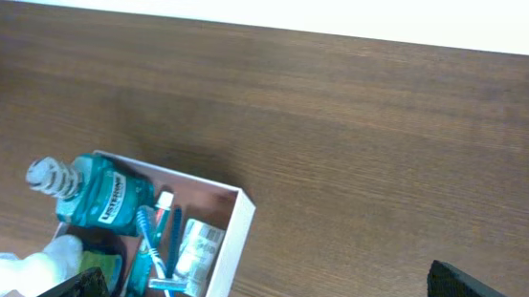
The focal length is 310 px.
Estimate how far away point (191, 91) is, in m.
0.49
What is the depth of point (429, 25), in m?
0.41
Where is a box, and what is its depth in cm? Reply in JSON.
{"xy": [214, 201], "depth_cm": 42.3}
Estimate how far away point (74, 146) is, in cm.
49.3
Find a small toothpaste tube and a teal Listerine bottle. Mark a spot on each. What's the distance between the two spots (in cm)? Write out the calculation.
Small toothpaste tube: pixel (204, 237), depth ≈ 37.8 cm
Teal Listerine bottle: pixel (99, 194), depth ≈ 32.4 cm
Gap in the image plane ≈ 11.5 cm
Depth gap = 37.8 - 32.4 = 5.4 cm
Total distance = sqrt(gap in the image plane^2 + depth gap^2) = sqrt(11.5^2 + 5.4^2) = 12.7 cm
